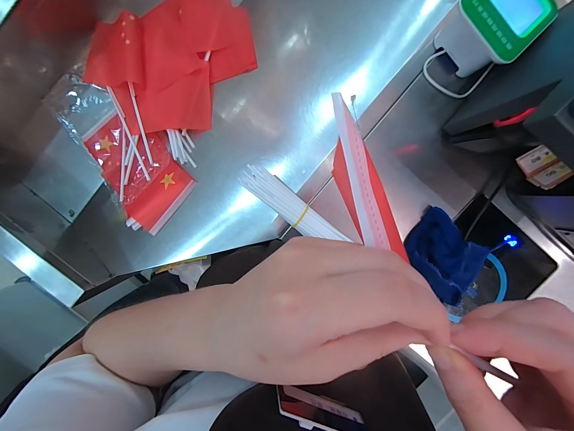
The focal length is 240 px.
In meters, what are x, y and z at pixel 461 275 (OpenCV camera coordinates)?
(0.301, 0.102, 0.419)

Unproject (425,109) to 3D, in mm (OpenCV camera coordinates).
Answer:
(235, -180, 414)

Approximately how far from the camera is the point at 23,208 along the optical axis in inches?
19.41

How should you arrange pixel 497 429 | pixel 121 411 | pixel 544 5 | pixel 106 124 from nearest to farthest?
1. pixel 497 429
2. pixel 121 411
3. pixel 544 5
4. pixel 106 124

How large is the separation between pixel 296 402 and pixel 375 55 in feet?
1.67

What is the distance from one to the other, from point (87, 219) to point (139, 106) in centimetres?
27.5

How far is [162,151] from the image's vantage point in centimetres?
49.1

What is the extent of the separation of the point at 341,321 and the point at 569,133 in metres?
0.28

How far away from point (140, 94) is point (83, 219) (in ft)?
1.00

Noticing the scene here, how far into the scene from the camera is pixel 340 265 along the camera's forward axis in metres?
0.10

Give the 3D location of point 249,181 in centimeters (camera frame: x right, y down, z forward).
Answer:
(-6.5, -5.9, 42.1)

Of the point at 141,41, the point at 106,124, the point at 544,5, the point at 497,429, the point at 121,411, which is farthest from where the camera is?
the point at 106,124

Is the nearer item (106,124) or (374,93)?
(374,93)

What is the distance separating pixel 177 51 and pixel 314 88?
273 mm

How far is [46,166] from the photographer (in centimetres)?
53.9

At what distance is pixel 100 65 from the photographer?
49.0 cm

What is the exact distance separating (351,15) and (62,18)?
563 mm

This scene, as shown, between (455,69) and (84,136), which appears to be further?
(84,136)

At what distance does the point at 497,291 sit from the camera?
44.2 cm

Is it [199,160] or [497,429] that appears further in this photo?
[199,160]

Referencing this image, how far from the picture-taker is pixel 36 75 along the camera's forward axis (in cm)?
50.5

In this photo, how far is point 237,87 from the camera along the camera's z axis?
1.518 ft

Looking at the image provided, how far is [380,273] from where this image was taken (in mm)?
94
